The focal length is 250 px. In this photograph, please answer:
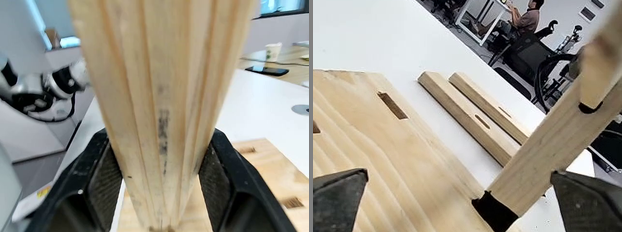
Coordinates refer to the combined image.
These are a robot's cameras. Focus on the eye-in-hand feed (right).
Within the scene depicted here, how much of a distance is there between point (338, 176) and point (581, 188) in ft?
0.25

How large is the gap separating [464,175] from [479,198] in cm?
2.7

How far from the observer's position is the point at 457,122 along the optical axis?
0.37 m

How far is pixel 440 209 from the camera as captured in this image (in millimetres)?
182

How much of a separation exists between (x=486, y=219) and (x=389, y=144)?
0.339ft

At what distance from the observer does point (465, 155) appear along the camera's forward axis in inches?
12.43

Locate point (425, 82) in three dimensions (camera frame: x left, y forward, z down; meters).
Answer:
(0.062, 0.378, -0.049)

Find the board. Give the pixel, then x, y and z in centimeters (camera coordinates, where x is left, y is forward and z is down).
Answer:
(337, 149), at (8.8, 16.3, 2.2)

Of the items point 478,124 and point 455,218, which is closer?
point 455,218

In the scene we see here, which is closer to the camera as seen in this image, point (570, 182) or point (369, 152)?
point (570, 182)

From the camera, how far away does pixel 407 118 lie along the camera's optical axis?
0.804 feet

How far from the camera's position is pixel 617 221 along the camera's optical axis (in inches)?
2.30

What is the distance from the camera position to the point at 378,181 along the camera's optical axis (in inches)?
6.46

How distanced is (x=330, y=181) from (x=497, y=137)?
0.30 m

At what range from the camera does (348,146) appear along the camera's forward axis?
6.71 inches

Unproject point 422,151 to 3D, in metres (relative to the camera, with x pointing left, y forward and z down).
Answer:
(0.041, 0.223, 0.032)

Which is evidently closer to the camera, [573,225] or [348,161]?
[573,225]

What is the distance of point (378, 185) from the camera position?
0.528ft
